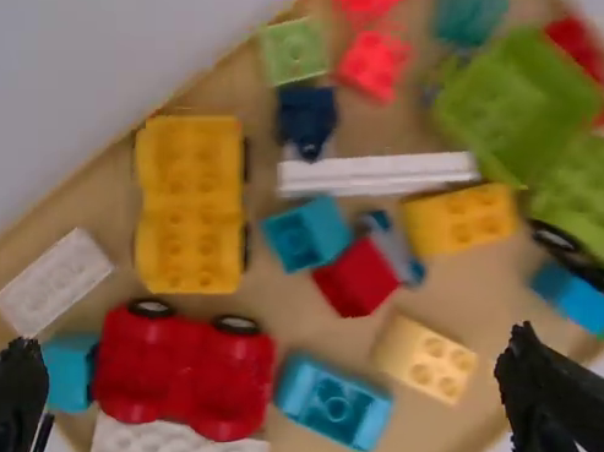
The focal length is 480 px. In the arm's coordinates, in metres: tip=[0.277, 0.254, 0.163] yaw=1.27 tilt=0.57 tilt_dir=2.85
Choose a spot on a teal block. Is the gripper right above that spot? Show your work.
Teal block: pixel (335, 402)
Spot straight below the gripper: (268, 287)
Error right in the image: about 0.037 m
Error up in the image: about -0.063 m
Image right, in the arm's axes = (cos(yaw), sin(yaw)) = (cos(1.27), sin(1.27)) = (0.296, 0.955)
Image up, in the arm's axes = (-sin(yaw), cos(yaw)) = (-0.955, 0.296)
Move = error right * image right + error up * image up = 0.037 * (0.296, 0.955) + (-0.063) * (-0.955, 0.296) = (0.071, 0.017) m
Goal = tip + move = (0.277, 0.254) + (0.071, 0.017) = (0.348, 0.271) m
Distance to move = sqrt(0.071^2 + 0.017^2) = 0.073 m
Lined up (within 0.02 m)? 0.073 >= 0.02, so no
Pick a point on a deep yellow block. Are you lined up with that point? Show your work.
Deep yellow block: pixel (460, 217)
Spot straight below the gripper: (268, 287)
Error right in the image: about 0.108 m
Error up in the image: about 0.040 m
Image right, in the arm's axes = (cos(yaw), sin(yaw)) = (cos(1.27), sin(1.27)) = (0.296, 0.955)
Image up, in the arm's axes = (-sin(yaw), cos(yaw)) = (-0.955, 0.296)
Move = error right * image right + error up * image up = 0.108 * (0.296, 0.955) + 0.040 * (-0.955, 0.296) = (-0.006, 0.115) m
Goal = tip + move = (0.277, 0.254) + (-0.006, 0.115) = (0.271, 0.369) m
Distance to move = sqrt((-0.006)^2 + 0.115^2) = 0.115 m
Lined up (within 0.02 m)? 0.115 >= 0.02, so no
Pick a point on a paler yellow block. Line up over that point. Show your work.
Paler yellow block: pixel (424, 359)
Spot straight below the gripper: (268, 287)
Error right in the image: about 0.087 m
Error up in the image: about -0.039 m
Image right, in the arm's axes = (cos(yaw), sin(yaw)) = (cos(1.27), sin(1.27)) = (0.296, 0.955)
Image up, in the arm's axes = (-sin(yaw), cos(yaw)) = (-0.955, 0.296)
Move = error right * image right + error up * image up = 0.087 * (0.296, 0.955) + (-0.039) * (-0.955, 0.296) = (0.063, 0.072) m
Goal = tip + move = (0.277, 0.254) + (0.063, 0.072) = (0.340, 0.326) m
Distance to move = sqrt(0.063^2 + 0.072^2) = 0.096 m
Already lined up (within 0.02 m)? 0.096 >= 0.02, so no
